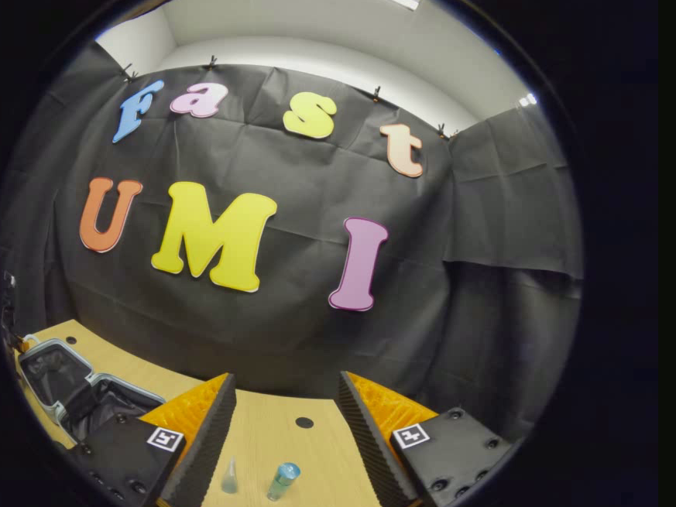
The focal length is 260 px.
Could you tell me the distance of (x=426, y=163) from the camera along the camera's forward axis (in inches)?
36.88

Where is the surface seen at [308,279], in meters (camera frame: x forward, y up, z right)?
(0.746, -0.084, -0.086)

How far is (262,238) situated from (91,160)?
0.670 metres

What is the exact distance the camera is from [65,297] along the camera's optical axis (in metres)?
0.432

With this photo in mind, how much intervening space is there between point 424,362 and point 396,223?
627mm

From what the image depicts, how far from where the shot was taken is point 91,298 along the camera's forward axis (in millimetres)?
499

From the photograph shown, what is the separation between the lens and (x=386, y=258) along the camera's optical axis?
2.776ft

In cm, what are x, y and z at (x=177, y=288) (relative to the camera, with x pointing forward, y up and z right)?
(63.8, -10.6, -47.0)

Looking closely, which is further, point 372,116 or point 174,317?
point 372,116

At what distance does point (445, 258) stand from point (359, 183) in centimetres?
46.2

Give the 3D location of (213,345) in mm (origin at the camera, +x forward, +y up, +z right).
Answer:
(670, -321, -380)

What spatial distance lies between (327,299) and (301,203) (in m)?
0.341

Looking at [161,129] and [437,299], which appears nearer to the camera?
[161,129]

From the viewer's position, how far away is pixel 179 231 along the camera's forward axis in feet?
2.111

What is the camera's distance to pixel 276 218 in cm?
74.1

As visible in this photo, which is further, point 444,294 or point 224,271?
point 444,294

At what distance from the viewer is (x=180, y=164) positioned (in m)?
0.640

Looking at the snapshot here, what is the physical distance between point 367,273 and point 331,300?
150mm

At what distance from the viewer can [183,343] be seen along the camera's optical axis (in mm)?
650

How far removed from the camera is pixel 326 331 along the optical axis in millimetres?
768

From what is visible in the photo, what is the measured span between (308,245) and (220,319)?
1.211 ft
